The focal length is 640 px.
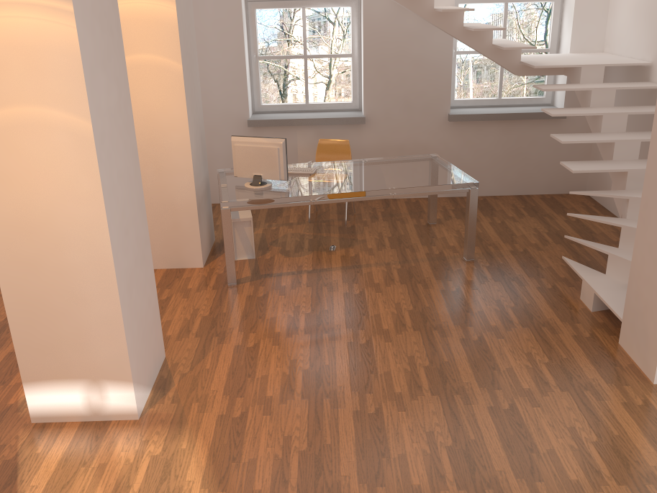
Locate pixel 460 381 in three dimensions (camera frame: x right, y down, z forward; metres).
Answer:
(0.84, 0.85, 4.06)

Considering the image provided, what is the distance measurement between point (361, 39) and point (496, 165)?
2.15 metres

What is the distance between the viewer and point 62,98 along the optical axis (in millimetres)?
3090

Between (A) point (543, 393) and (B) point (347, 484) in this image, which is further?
(A) point (543, 393)

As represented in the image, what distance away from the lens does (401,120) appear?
23.9ft

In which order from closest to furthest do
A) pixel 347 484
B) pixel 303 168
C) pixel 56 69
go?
1. pixel 56 69
2. pixel 347 484
3. pixel 303 168

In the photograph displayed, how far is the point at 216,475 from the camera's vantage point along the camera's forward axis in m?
3.34

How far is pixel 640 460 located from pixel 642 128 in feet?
13.0

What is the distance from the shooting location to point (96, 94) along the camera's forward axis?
10.6 feet

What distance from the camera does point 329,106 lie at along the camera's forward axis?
24.8 ft

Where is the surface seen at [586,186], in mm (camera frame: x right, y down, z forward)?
(3094, -724, 7613)

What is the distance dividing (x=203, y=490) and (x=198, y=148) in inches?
132

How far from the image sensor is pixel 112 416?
378cm

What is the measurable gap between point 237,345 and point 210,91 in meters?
3.62

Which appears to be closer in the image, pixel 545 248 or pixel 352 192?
pixel 352 192

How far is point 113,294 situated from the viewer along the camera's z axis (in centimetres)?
348

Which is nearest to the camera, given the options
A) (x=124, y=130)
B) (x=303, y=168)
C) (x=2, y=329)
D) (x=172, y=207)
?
(x=124, y=130)

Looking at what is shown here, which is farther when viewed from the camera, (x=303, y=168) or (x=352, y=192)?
(x=303, y=168)

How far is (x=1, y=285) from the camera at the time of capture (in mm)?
3454

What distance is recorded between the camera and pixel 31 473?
3.38 m

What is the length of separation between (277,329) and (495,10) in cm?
627

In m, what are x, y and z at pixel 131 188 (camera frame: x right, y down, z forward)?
(-1.16, -0.34, 3.75)

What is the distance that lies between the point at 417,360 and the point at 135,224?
2025 mm
